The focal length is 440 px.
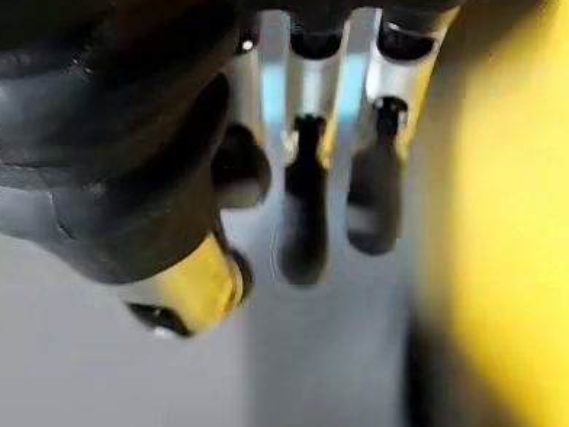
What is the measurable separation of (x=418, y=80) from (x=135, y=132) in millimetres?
101

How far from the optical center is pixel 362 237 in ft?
0.470

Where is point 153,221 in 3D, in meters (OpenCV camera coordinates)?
(-0.021, 0.001, 0.069)

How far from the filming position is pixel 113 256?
7.1 centimetres

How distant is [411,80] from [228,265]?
7.8 cm

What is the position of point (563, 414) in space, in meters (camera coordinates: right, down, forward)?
(0.096, 0.069, 0.166)

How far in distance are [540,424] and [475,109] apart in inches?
5.11

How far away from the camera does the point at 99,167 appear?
0.195 feet

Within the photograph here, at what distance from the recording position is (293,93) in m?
0.135

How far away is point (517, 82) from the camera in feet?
0.584

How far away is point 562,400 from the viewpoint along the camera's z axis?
0.545ft

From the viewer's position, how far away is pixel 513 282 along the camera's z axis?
0.624ft

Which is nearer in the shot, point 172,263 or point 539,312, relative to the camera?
point 172,263

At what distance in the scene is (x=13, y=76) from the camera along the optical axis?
0.047 metres

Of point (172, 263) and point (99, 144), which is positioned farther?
point (172, 263)

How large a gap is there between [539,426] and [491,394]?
3.2 cm

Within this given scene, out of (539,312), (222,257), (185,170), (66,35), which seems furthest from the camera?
(539,312)

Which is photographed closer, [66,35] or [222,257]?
[66,35]

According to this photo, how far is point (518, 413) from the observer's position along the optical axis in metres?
0.191

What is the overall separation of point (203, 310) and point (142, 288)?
0.069ft

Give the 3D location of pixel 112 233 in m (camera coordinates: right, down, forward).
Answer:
(-0.026, 0.003, 0.066)

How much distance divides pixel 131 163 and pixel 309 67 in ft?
0.274

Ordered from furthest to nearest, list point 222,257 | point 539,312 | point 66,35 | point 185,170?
point 539,312, point 222,257, point 185,170, point 66,35
